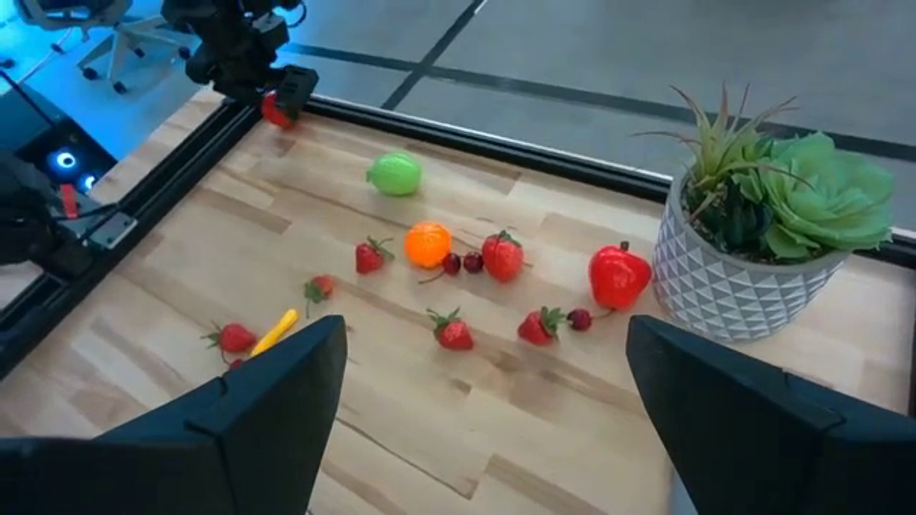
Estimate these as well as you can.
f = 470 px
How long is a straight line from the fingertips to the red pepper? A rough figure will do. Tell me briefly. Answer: 351 mm in a straight line.
